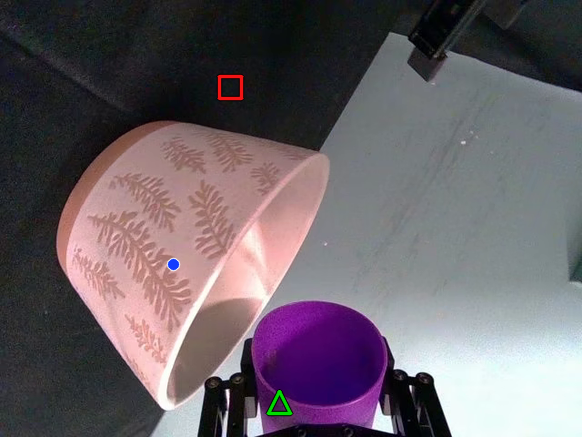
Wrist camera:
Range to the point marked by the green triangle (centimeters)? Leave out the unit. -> 13.2
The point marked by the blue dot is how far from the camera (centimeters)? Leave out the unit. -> 11.8
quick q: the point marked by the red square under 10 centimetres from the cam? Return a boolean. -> False
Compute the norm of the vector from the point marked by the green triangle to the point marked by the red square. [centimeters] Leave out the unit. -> 17.1
